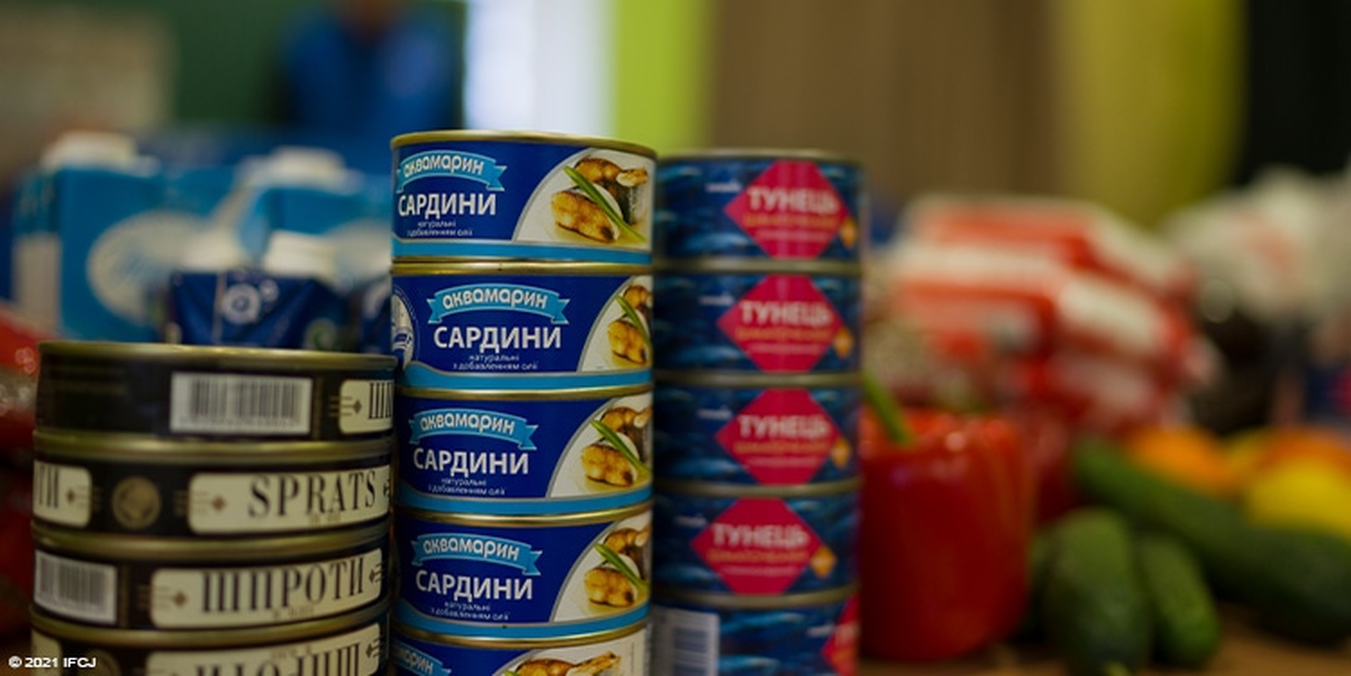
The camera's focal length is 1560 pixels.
(1) Where along the depth axis is the spot at x=717, y=494, counting from the camera in cm?
Solution: 54.6 cm
(2) What's the as-the-crow-flies distance from the metal can lid at x=218, y=356 to the blue sardine can at x=521, y=197 in cm?
Solution: 10.5 cm
(3) Camera-to-spot at x=728, y=287 range in cm?
Solution: 54.4 cm
(4) Could you work out the distance between the sprats can at x=206, y=485 and the red bell pepper at x=942, y=534 in cm?
Solution: 30.1 cm
(5) Tell me the distance from the viewpoint to the sprats can at x=206, y=485. (Unit: cm)
Solution: 43.8 cm
(6) How far off is the blue sardine can at x=521, y=197 from whoever took this picture in cm?
Solution: 48.5 cm
